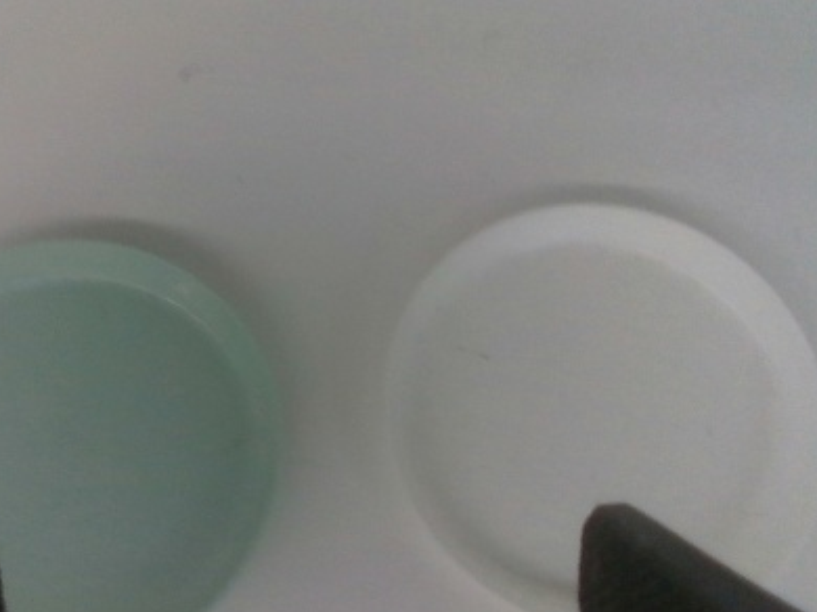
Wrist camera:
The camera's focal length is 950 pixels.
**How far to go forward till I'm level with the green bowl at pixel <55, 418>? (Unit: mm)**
About 269 millimetres, forward only.

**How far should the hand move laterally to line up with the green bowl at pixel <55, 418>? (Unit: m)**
0.096 metres left or so.

